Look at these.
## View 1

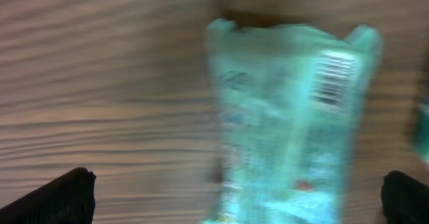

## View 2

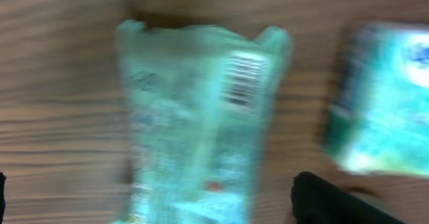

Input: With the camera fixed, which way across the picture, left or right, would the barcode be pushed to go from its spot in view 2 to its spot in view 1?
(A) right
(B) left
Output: (A)
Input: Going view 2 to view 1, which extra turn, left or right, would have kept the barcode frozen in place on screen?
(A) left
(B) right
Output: (B)
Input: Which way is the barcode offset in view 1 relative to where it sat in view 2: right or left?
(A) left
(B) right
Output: (B)
